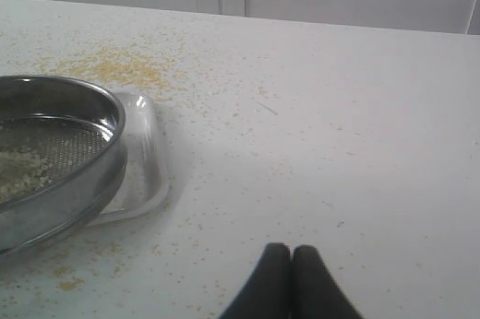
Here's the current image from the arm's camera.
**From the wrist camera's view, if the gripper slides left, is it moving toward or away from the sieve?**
Toward

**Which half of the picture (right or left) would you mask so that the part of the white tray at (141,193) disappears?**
Left

